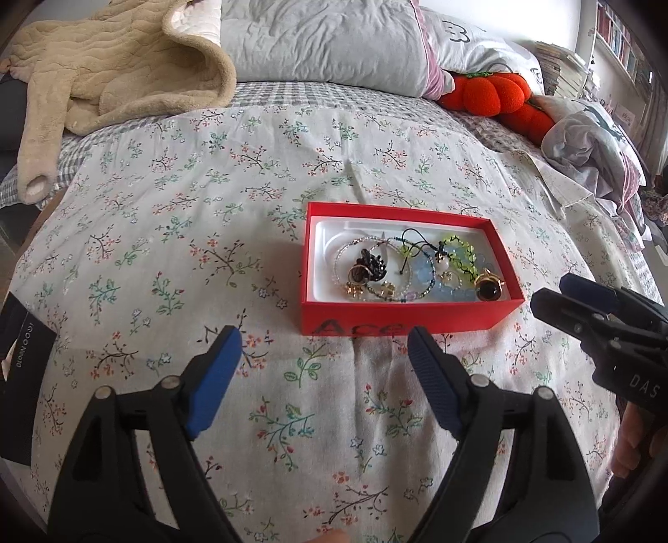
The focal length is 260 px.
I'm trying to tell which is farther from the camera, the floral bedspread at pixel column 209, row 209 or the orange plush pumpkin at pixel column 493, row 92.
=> the orange plush pumpkin
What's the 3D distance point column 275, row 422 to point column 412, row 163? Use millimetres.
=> 393 mm
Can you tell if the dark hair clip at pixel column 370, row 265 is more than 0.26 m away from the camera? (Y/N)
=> N
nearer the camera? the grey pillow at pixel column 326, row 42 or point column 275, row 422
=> point column 275, row 422
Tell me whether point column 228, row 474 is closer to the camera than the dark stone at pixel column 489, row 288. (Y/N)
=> Y
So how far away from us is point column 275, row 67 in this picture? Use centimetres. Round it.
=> 50 cm
